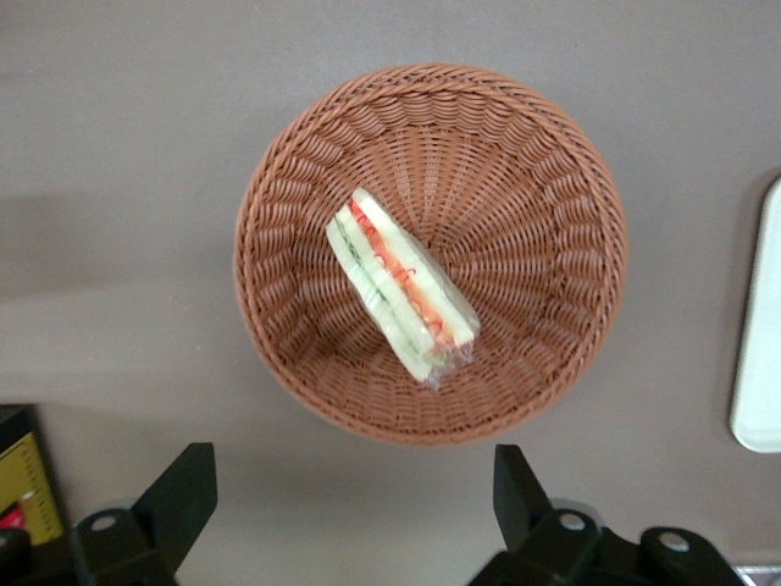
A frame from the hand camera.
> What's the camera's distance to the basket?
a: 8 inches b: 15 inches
b: 15 inches
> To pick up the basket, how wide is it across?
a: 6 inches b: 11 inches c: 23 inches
b: 11 inches
